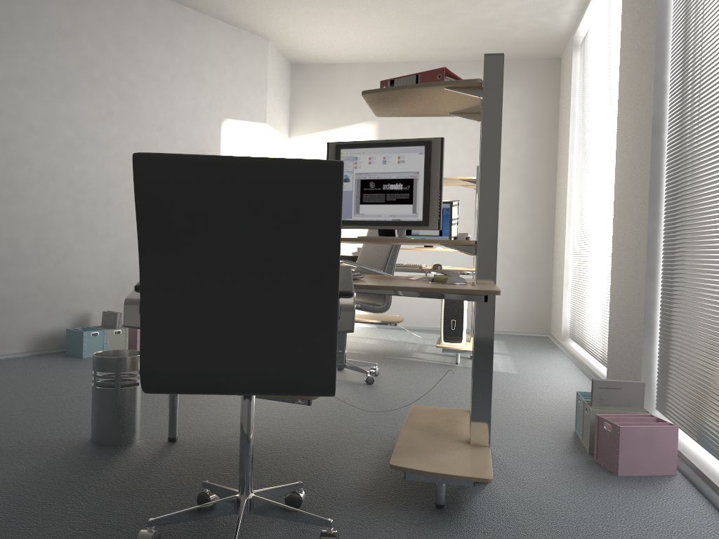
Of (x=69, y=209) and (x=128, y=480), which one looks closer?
(x=128, y=480)

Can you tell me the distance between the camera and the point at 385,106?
104 inches

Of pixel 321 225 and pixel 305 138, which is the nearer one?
pixel 321 225

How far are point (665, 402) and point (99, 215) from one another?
166 inches

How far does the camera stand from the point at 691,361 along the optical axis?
2.67 meters

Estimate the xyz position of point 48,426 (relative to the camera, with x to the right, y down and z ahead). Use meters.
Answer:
(-1.41, 0.71, 2.83)

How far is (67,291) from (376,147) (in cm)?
327

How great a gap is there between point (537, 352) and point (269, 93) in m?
3.72

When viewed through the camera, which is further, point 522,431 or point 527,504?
point 522,431

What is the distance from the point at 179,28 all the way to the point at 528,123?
3.67 metres

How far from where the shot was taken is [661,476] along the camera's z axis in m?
2.42

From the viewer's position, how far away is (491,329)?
2264mm

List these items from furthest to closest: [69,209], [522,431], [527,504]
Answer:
[69,209] > [522,431] > [527,504]

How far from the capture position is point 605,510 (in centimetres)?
207

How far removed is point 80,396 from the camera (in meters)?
3.39

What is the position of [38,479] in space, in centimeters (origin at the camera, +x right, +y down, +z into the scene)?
(-113, 74, 218)

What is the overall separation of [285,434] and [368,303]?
149 centimetres

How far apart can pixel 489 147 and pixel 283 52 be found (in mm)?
5092

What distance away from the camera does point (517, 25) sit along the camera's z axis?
5777 millimetres

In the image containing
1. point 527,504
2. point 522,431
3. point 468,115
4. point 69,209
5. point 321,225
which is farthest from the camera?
point 69,209

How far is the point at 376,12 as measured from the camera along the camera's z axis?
219 inches

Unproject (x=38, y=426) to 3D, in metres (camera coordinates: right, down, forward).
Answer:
(-1.45, 0.71, 2.82)

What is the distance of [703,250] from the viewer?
8.50 ft
